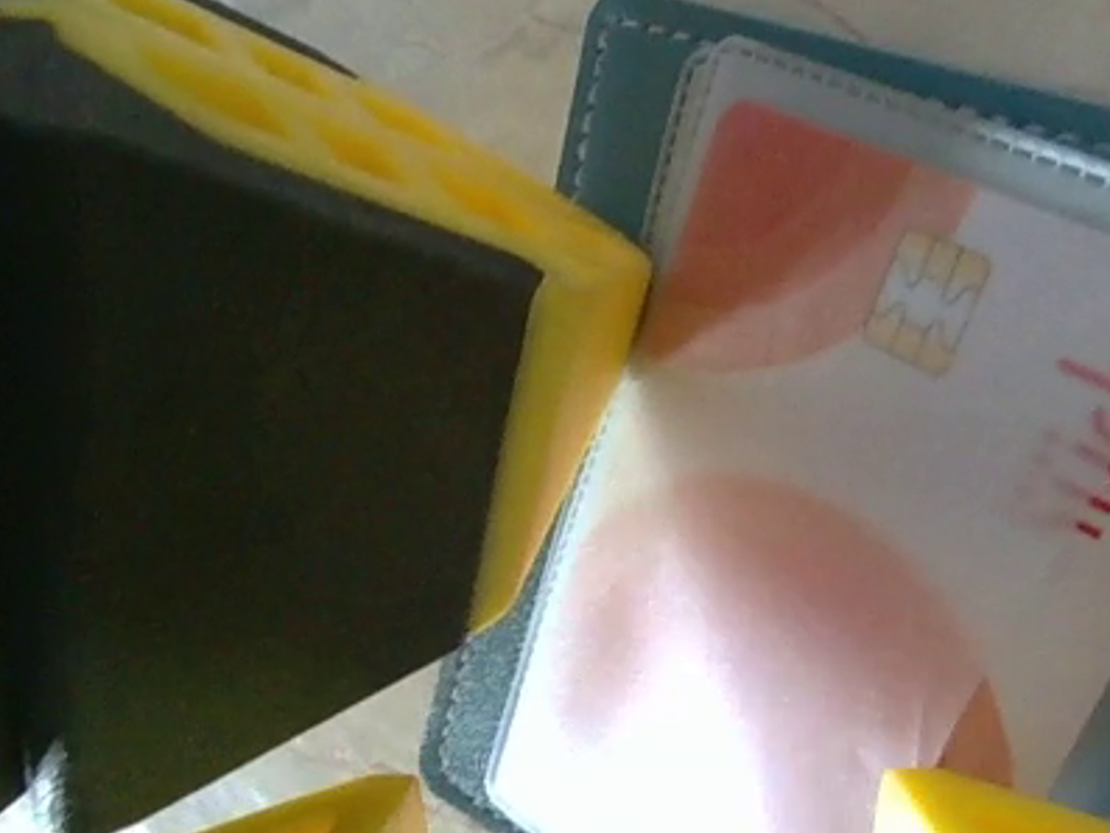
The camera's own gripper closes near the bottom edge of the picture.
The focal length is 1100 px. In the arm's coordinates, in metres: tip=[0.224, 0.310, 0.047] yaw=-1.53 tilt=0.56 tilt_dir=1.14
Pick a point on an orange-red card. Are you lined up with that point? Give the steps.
Orange-red card: pixel (868, 468)
Where the gripper would land: (756, 715)
Offset right in the image ≈ 0.010 m
Offset up in the image ≈ 0.027 m
Image right, in the arm's axes = (cos(yaw), sin(yaw)) = (cos(-1.53), sin(-1.53)) = (0.041, -0.999)
Image up, in the arm's axes = (-sin(yaw), cos(yaw)) = (0.999, 0.041)
Move = offset right * image right + offset up * image up = 0.010 * (0.041, -0.999) + 0.027 * (0.999, 0.041) = (0.027, -0.009) m
New position = tip + move = (0.224, 0.310) + (0.027, -0.009) = (0.251, 0.301) m
Length of the move = sqrt(0.027^2 + (-0.009)^2) = 0.028 m
Lined up (within 0.02 m)? 0.028 >= 0.02, so no
